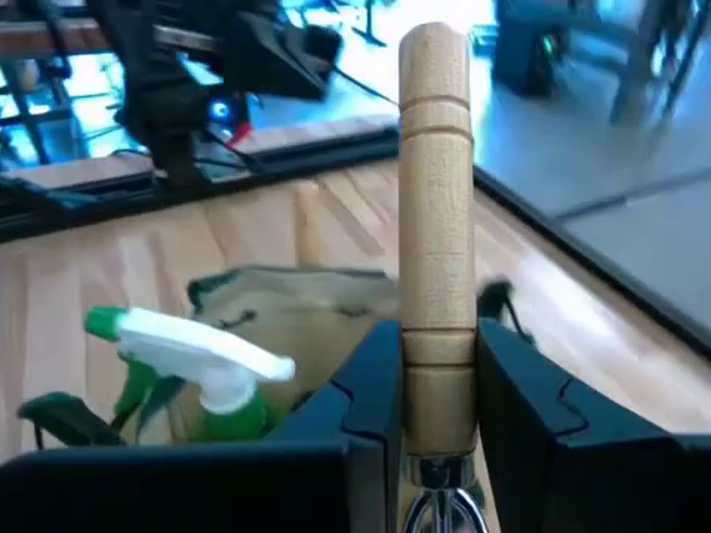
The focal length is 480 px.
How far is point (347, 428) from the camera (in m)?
0.062
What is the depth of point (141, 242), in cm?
54.2
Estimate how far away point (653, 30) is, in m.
2.833
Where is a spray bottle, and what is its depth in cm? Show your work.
Pixel: (182, 348)
Opposite edges: (89, 332), (265, 406)
Size in pixels = √((265 - 89)² + (406 - 332)²) = 191 px
Actual size ≈ 8.9 cm
Distance = focal length × actual size / size in pixels = 480 × 8.9 / 191 = 22.4 cm
